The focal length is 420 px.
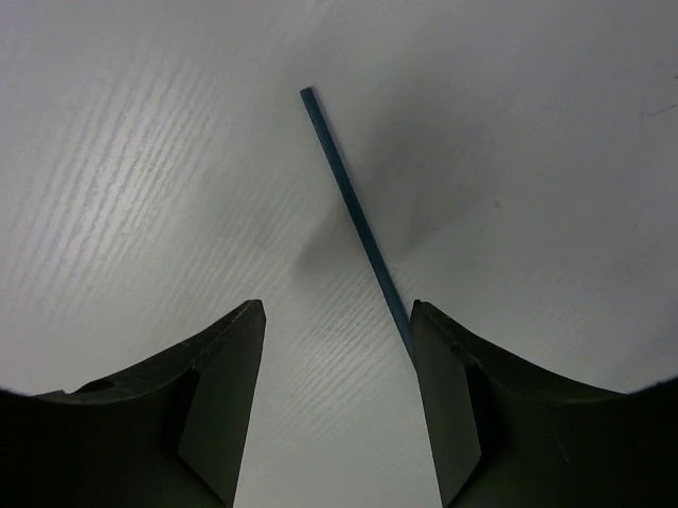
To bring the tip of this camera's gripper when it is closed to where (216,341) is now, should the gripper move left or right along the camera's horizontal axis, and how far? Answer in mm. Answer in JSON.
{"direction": "left", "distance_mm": 29}

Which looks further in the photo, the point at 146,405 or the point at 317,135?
the point at 317,135

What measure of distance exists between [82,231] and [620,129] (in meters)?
0.209

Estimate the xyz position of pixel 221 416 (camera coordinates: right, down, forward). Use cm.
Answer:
(-2.7, 3.9, 9.9)

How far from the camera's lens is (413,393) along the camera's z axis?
0.196 m

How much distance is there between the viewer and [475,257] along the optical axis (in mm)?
169

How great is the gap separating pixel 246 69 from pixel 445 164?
0.079m

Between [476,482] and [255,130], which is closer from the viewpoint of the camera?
[476,482]

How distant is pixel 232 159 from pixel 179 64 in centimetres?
3.6

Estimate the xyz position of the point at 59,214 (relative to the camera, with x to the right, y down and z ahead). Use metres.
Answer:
(-0.109, -0.015, 0.164)

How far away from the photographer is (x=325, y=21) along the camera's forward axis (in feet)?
0.451

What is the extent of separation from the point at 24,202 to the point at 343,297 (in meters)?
0.132

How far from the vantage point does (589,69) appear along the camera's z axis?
14.2 cm

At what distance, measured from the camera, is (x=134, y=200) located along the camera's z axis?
0.161m

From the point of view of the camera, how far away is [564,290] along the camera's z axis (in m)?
0.174

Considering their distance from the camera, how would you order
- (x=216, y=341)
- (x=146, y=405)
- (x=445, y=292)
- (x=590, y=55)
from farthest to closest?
(x=445, y=292) > (x=590, y=55) > (x=216, y=341) > (x=146, y=405)

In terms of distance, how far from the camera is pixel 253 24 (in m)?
0.138

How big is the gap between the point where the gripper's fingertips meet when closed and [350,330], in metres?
0.037

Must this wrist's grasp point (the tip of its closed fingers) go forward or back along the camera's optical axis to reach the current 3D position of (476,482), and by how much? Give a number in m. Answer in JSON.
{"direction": "back", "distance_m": 0.072}

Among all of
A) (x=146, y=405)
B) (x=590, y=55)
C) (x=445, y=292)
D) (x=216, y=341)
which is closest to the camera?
(x=146, y=405)

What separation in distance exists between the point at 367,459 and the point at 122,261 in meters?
0.152

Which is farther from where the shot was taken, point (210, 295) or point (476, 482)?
point (210, 295)

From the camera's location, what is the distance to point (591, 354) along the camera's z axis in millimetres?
186

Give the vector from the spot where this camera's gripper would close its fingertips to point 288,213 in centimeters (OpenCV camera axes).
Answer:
(-1.8, -3.6, 1.4)

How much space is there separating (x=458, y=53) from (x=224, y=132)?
86mm

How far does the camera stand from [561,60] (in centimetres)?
14.1

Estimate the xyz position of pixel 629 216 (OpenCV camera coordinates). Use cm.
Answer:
(11.5, -1.4, 16.2)
